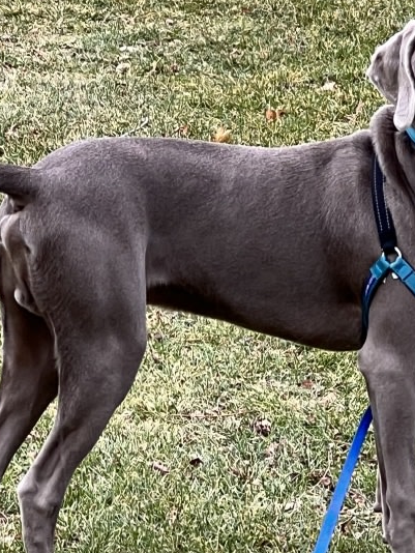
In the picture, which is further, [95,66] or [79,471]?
[95,66]

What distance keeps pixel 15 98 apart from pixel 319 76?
2150 mm

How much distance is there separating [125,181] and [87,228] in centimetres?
22

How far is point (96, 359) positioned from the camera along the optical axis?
13.5ft

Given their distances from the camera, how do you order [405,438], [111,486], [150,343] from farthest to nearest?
[150,343], [111,486], [405,438]

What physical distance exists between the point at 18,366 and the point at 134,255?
0.60 metres

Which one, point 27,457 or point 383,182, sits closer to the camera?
point 383,182

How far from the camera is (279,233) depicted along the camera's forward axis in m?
4.37

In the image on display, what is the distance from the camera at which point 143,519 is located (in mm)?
4963

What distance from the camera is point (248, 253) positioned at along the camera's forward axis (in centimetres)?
435

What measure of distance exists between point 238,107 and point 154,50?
1263mm

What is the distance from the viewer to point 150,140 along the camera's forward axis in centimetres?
441

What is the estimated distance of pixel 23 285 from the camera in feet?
13.8

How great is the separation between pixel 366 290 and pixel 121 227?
2.81 ft

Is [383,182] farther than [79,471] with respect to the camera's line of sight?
No

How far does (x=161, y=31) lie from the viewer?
992 cm

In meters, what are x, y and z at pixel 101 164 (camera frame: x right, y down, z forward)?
(-0.35, -0.37, 4.21)

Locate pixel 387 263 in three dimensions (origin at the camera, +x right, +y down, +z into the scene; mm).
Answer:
(598, -43, 4278)

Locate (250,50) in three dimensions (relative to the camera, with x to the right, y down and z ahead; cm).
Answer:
(32, -169, 953)

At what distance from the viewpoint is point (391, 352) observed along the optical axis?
168 inches

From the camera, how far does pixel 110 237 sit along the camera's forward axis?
13.5ft

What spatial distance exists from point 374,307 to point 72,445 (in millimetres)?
1090

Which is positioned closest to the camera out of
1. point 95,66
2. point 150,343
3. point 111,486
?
point 111,486
